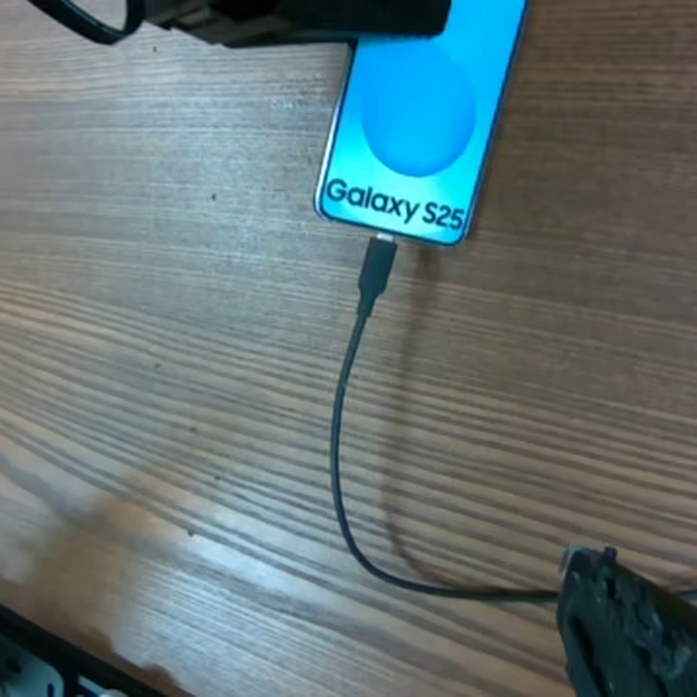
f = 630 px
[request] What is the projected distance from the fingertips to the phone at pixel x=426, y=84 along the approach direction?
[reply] That'd be 212mm.
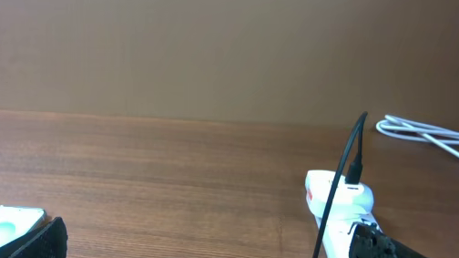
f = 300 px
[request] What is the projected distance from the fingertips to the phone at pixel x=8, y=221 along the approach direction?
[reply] That'd be 193mm.
